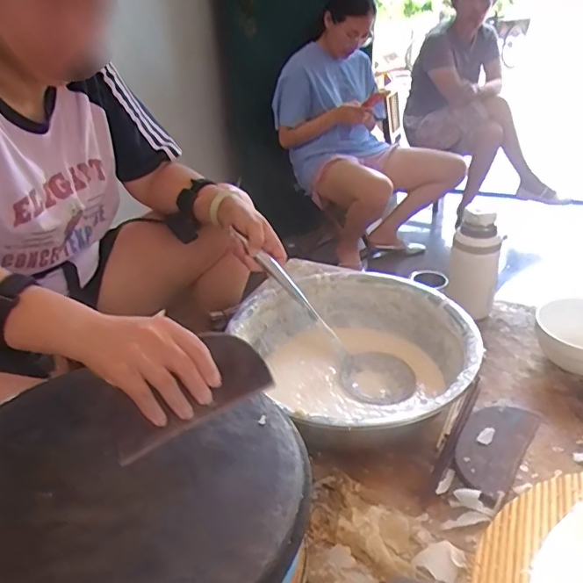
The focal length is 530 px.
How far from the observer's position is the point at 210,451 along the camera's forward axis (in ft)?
1.760

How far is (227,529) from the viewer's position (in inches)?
18.11

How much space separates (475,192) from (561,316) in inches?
72.01

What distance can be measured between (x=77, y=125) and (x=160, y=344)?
533 millimetres

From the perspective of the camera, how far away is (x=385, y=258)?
2451mm

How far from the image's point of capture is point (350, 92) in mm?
2089

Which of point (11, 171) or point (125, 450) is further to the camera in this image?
point (11, 171)

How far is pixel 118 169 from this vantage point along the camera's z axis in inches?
38.59

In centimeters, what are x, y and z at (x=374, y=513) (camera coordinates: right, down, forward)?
(9.7, 25.9, 62.5)

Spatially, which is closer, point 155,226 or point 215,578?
point 215,578

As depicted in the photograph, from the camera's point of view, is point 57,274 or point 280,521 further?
point 57,274

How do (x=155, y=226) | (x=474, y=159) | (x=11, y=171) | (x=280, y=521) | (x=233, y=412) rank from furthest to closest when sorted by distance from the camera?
(x=474, y=159), (x=155, y=226), (x=11, y=171), (x=233, y=412), (x=280, y=521)

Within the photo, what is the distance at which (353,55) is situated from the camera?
2.019m

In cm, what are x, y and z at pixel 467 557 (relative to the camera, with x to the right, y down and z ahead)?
(19.4, 29.3, 58.8)

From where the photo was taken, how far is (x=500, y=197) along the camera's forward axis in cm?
252.8

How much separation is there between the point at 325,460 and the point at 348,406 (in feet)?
0.441

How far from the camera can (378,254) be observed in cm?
242.5

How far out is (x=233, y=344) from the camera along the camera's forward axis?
0.550 m

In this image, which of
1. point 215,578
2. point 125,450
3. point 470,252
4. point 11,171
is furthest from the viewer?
point 470,252

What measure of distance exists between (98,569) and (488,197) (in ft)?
8.109

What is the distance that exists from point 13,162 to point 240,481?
54.7 cm

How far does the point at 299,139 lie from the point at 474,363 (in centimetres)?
166.4

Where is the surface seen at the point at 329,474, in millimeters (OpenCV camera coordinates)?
(50, 238, 695)
